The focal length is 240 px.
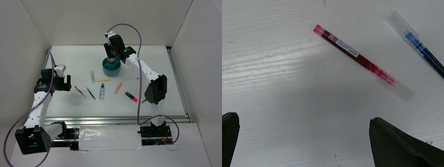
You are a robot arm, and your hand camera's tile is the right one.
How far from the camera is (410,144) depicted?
0.098 m

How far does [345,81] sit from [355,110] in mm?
37

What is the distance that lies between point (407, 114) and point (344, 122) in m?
0.078

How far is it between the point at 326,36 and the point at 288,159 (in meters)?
0.155

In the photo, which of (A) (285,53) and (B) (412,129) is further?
(B) (412,129)

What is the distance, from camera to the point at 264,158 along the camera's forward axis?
287 mm

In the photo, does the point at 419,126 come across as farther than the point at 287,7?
Yes

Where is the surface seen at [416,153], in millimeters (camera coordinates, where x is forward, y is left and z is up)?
(89, -30, -25)

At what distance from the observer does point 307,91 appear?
0.287m

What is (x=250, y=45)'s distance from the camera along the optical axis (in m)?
0.276

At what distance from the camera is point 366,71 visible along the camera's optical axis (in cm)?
29.2

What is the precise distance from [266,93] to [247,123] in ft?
0.143

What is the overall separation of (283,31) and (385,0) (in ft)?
0.405

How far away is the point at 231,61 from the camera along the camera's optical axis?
0.902ft

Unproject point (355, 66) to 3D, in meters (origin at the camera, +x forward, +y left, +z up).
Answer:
(0.291, -0.026, 0.019)

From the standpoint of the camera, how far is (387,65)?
294 mm

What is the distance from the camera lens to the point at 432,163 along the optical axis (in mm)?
78

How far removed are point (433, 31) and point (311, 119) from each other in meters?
0.178

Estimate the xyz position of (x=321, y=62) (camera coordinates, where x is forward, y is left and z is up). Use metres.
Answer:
(0.286, 0.014, 0.024)

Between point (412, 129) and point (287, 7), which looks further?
point (412, 129)

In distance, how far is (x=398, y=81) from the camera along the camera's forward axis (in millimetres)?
297
